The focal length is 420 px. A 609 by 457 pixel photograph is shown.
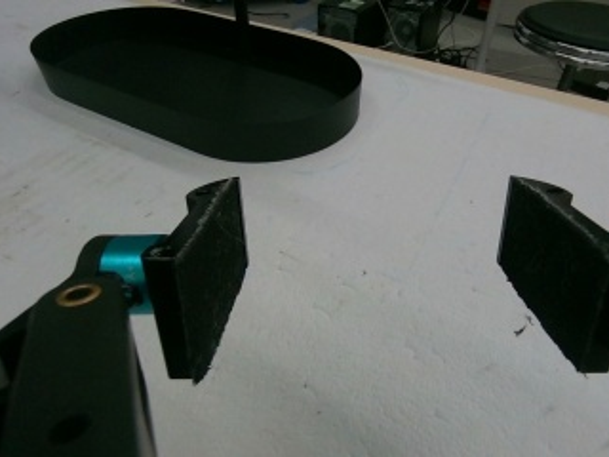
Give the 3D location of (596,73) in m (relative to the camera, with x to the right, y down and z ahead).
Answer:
(1.287, -0.685, 1.704)

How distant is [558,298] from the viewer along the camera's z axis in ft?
0.272

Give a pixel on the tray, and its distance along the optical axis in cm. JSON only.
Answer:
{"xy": [195, 80], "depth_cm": 37.4}

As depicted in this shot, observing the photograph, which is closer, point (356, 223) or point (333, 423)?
point (333, 423)

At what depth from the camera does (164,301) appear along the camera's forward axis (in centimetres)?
7.5

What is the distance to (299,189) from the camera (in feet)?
0.857

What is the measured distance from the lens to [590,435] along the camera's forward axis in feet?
0.484

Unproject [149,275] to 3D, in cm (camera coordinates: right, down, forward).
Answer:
(-2.7, 0.8, 7.4)

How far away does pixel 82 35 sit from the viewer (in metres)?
0.414

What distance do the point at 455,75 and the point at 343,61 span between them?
14.0cm

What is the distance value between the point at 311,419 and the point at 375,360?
37 mm

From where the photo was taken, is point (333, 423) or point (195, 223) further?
point (333, 423)

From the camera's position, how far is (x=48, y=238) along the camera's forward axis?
235 mm

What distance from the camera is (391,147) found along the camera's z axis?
29.4 cm

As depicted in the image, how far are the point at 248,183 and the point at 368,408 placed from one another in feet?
0.516

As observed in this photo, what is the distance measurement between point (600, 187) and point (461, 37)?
227.7 centimetres

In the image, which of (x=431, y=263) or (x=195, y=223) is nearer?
(x=195, y=223)

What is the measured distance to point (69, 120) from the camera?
1.077ft
